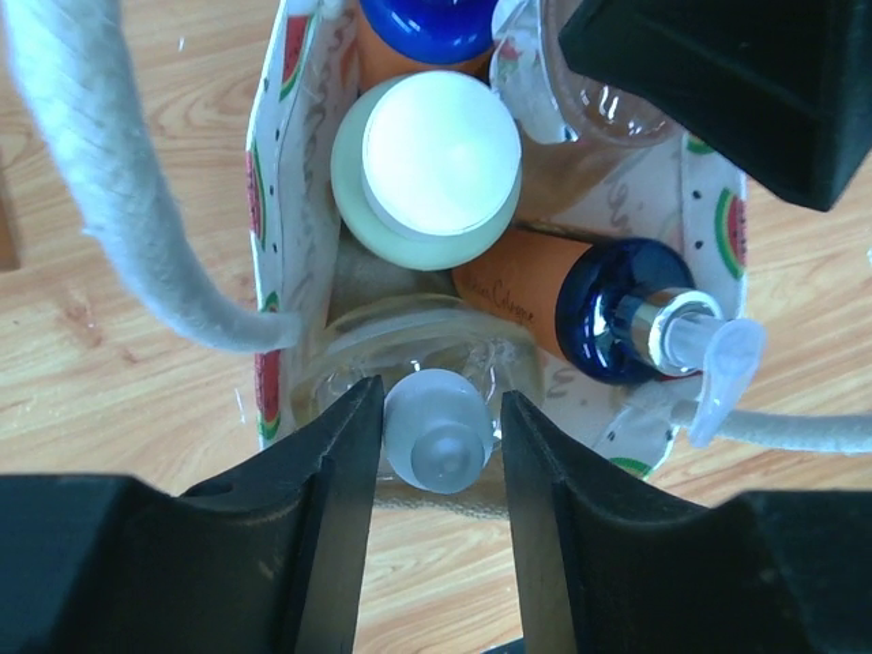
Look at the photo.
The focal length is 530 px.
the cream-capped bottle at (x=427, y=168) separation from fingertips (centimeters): 6.6
